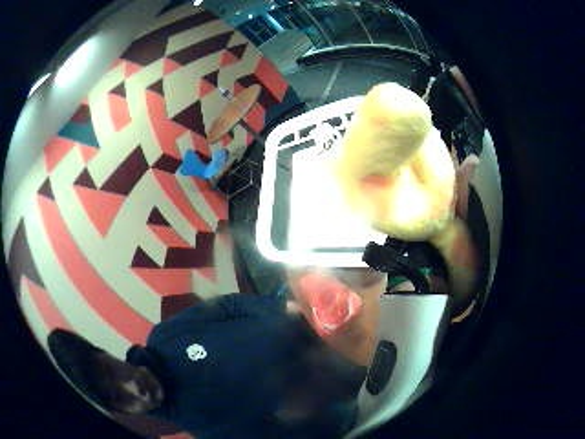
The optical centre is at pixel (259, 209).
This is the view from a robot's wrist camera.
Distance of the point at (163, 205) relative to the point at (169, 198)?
approx 0.14 meters
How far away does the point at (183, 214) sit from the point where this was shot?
1.53 meters or so.
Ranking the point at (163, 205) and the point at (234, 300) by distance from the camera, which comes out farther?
It's the point at (163, 205).
